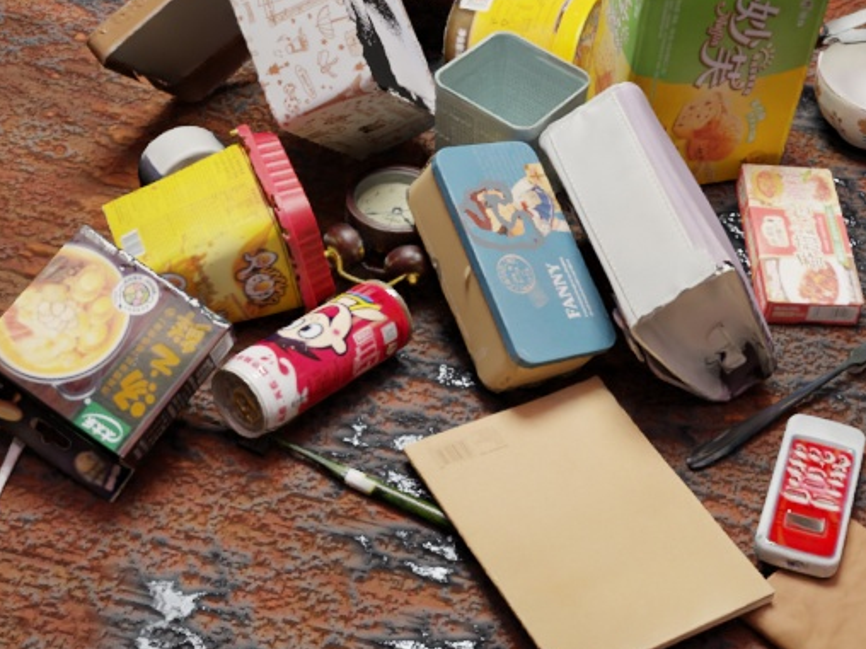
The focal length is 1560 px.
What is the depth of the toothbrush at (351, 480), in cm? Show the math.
Edges: (269, 439), (452, 525)
Real span across the line of sight: about 12.7 cm
Span in the image = sqrt((452 - 269)^2 + (525 - 439)^2) = 202 px
Distance from the camera = focal length * real span / span in the image = 1560 * 12.7 / 202 = 98.1 cm
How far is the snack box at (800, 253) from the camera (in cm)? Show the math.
Edges: (786, 166), (813, 323)
Real span across the line of sight: about 12.4 cm
Span in the image = sqrt((813 - 786)^2 + (323 - 166)^2) = 159 px
Distance from the camera = focal length * real span / span in the image = 1560 * 12.4 / 159 = 121.7 cm
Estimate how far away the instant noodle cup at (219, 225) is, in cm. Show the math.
Edges: (112, 240), (282, 144)
Real span across the line of sight: about 13.2 cm
Span in the image = sqrt((282 - 112)^2 + (240 - 144)^2) = 195 px
Distance from the camera = focal length * real span / span in the image = 1560 * 13.2 / 195 = 105.6 cm
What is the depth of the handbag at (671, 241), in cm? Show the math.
Edges: (584, 103), (731, 397)
Real span across the line of sight: about 23.2 cm
Span in the image = sqrt((731 - 584)^2 + (397 - 103)^2) = 329 px
Distance from the camera = focal length * real span / span in the image = 1560 * 23.2 / 329 = 110.0 cm
